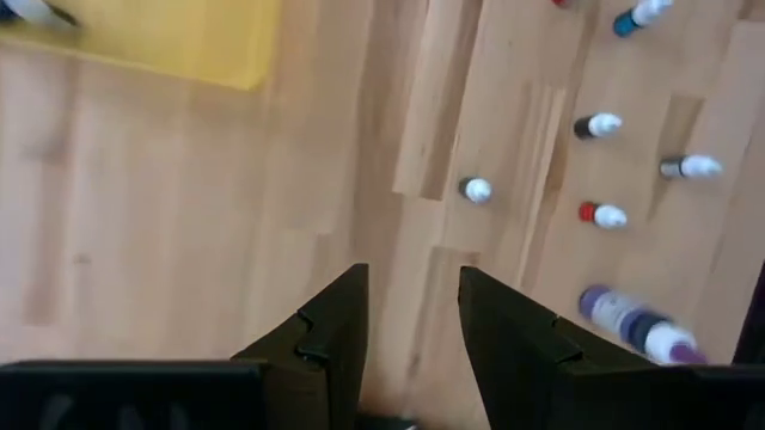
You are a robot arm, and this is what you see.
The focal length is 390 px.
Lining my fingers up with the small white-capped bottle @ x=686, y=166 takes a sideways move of 23.6 cm right.
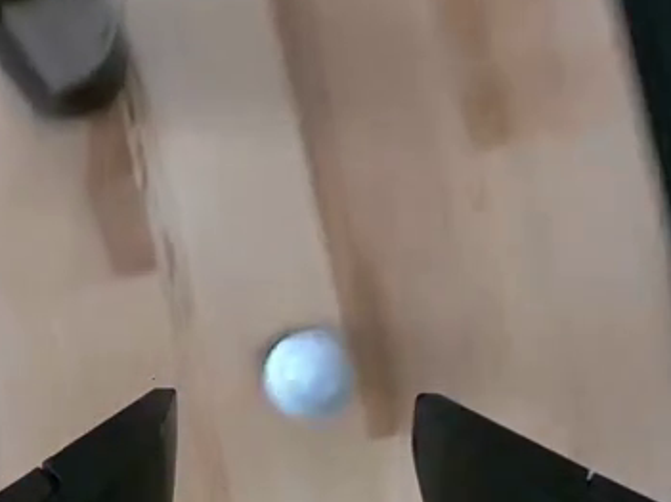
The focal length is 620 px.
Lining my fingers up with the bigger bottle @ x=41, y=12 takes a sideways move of 4.7 cm left.
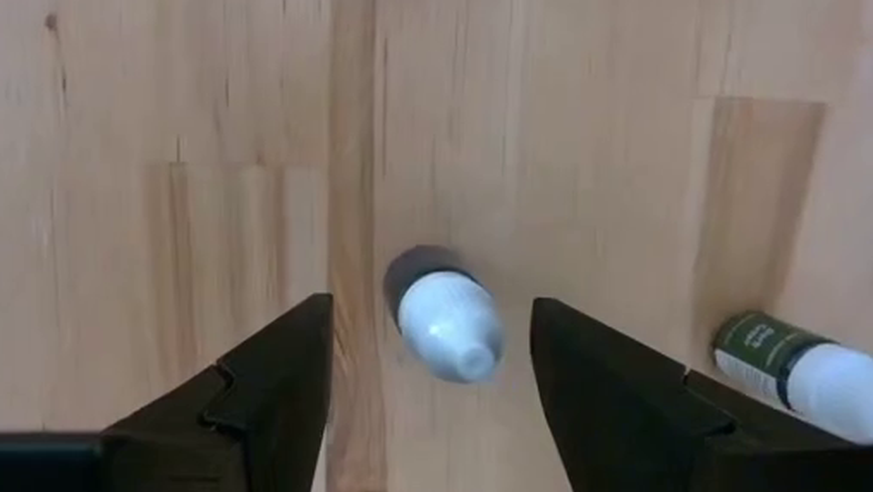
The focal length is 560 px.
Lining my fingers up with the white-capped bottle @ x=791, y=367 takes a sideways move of 7.7 cm right.
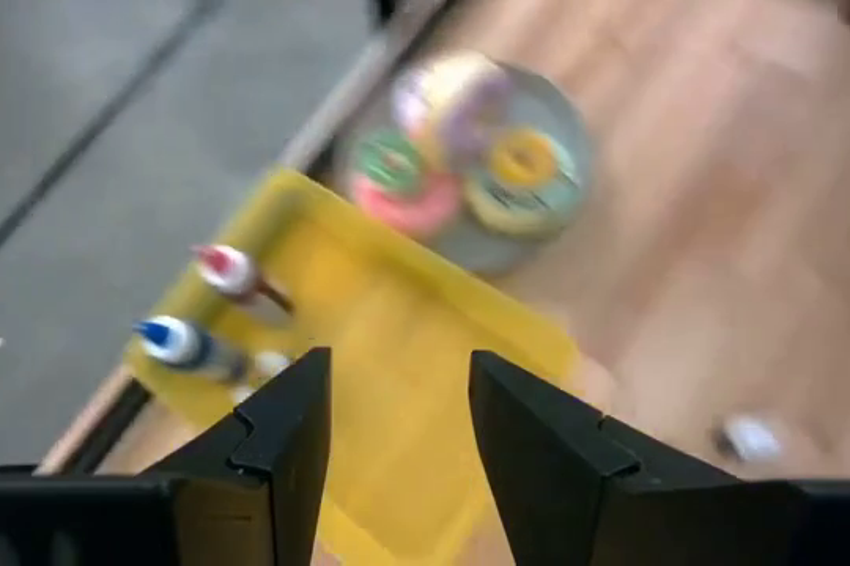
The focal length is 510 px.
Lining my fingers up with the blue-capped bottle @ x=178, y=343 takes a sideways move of 12.6 cm left.
